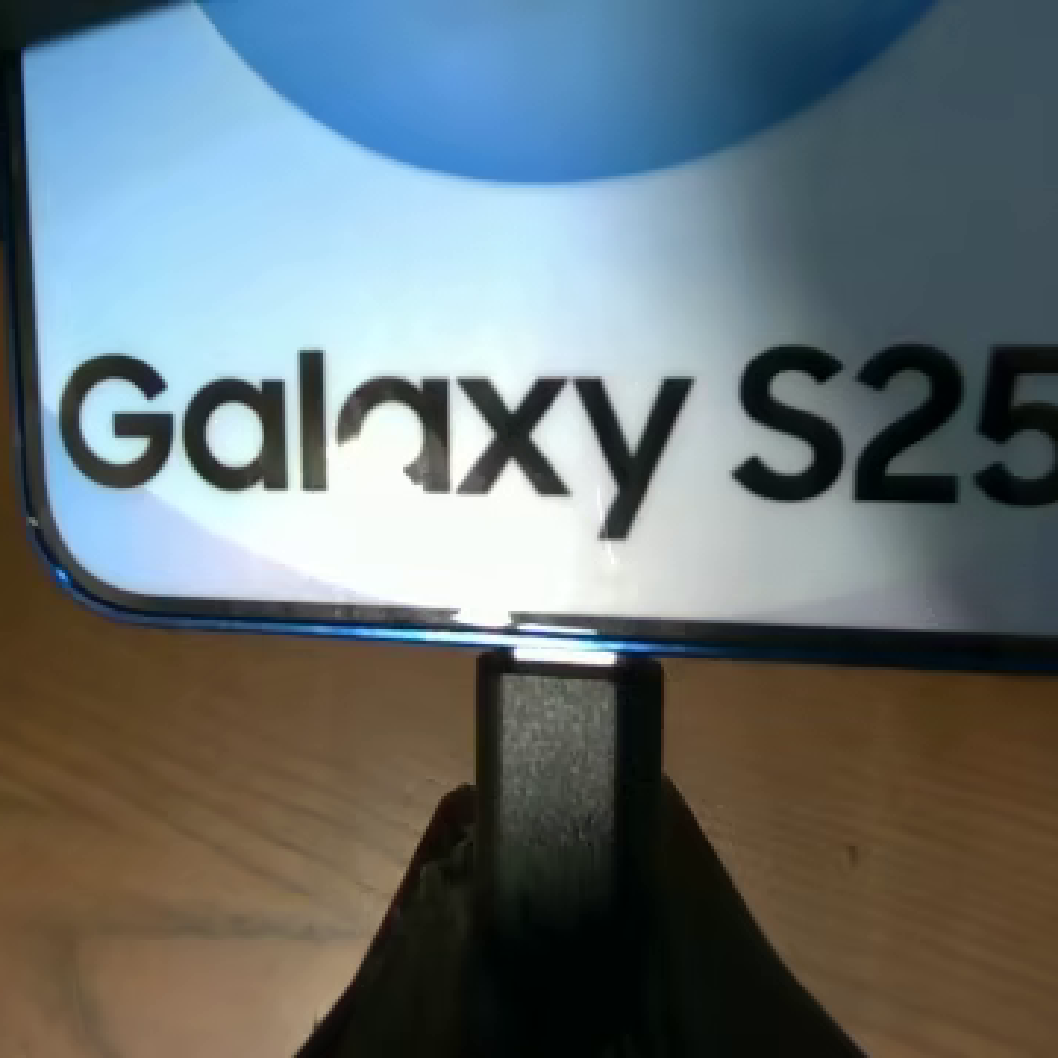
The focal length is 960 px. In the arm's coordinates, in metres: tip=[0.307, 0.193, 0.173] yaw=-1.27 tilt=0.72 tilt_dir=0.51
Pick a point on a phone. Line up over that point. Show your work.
Phone: at (606, 324)
Where the gripper would land: (532, 875)
Offset right in the picture ≈ 0.013 m
Offset up in the picture ≈ 0.037 m
Picture right, in the arm's axes = (cos(yaw), sin(yaw)) = (cos(-1.27), sin(-1.27)) = (0.296, -0.955)
Picture up, in the arm's axes = (-sin(yaw), cos(yaw)) = (0.955, 0.296)
Move = offset right × picture right + offset up × picture up = 0.013 × (0.296, -0.955) + 0.037 × (0.955, 0.296) = (0.039, -0.001) m
Target = tip + move = (0.307, 0.193) + (0.039, -0.001) = (0.346, 0.192) m
Length of the move = √(0.039² + (-0.001)²) = 0.039 m
Lined up before moving (within 0.02 m)? 0.039 ≥ 0.02, so no
